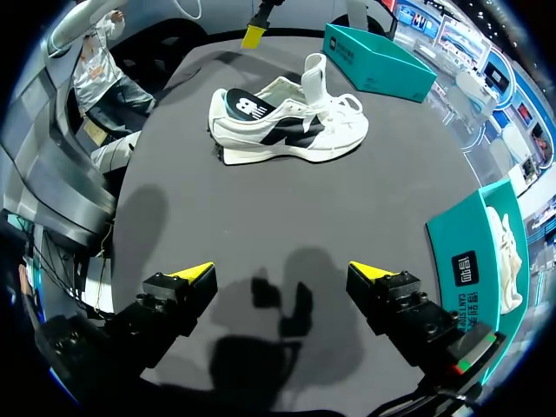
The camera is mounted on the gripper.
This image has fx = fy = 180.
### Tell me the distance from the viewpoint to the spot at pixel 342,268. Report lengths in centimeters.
24.4 centimeters

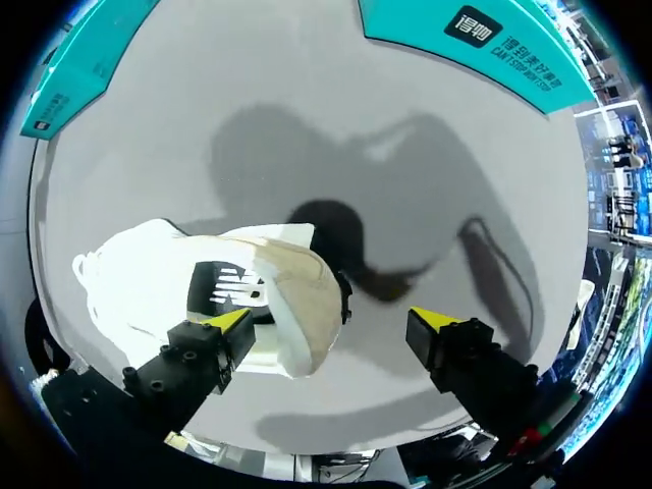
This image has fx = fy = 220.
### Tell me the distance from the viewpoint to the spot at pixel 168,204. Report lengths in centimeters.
17.3 centimeters

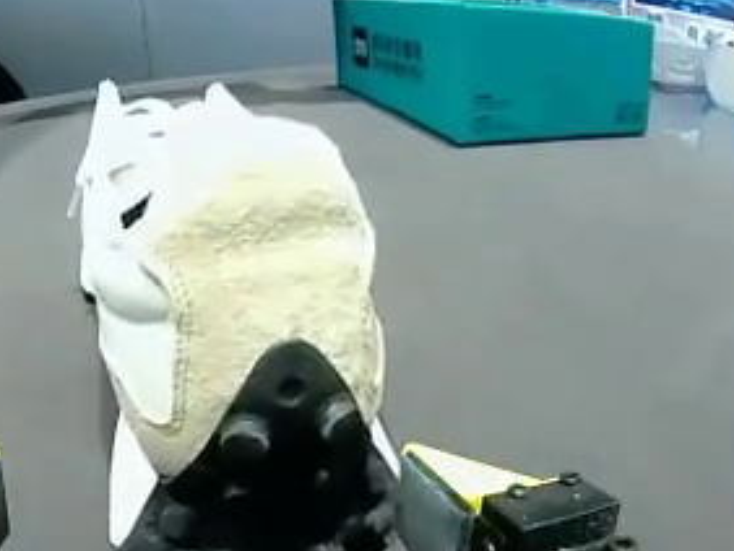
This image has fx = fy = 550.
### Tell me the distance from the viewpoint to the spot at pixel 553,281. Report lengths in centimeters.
30.6 centimeters

